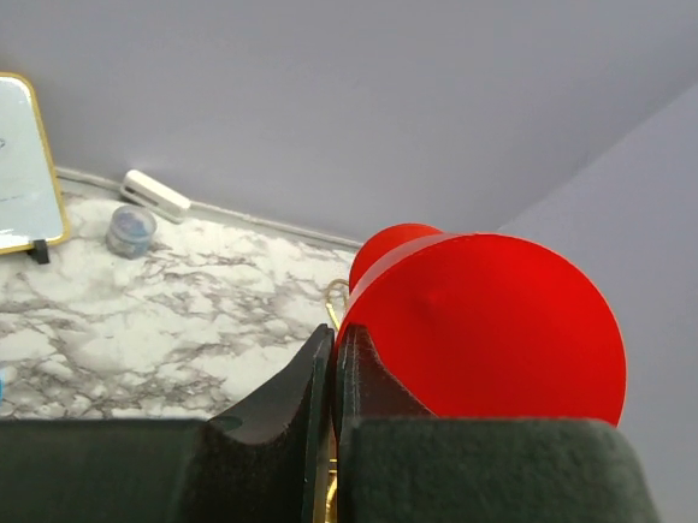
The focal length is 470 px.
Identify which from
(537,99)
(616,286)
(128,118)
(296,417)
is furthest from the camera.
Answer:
(616,286)

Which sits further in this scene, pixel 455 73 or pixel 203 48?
pixel 455 73

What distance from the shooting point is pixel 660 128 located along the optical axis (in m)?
0.853

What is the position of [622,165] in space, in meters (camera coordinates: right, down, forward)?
(0.532, -0.187, 0.899)

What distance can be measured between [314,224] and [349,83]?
0.333 m

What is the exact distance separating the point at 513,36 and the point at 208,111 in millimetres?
448

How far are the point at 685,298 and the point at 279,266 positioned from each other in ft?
2.306

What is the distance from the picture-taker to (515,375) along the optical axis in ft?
0.545

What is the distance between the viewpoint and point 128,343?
63.0 cm

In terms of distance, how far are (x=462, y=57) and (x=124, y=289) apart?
587mm

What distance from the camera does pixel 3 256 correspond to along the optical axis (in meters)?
0.601

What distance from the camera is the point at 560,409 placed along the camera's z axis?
155 mm

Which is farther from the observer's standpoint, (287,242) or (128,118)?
(287,242)

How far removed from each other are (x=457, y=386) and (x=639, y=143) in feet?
2.995

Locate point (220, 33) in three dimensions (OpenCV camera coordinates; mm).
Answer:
(-158, -282, 591)

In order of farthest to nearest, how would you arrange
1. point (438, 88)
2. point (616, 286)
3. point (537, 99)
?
point (616, 286) → point (537, 99) → point (438, 88)

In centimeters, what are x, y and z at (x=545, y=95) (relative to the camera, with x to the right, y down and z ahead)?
(32.6, -27.5, 77.5)

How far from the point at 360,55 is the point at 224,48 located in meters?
0.180

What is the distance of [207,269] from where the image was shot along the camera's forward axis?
76.7cm

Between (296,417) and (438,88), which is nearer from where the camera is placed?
(296,417)

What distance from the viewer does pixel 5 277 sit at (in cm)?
59.0

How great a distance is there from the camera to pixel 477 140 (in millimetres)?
838

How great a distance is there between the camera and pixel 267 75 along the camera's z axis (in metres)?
0.653
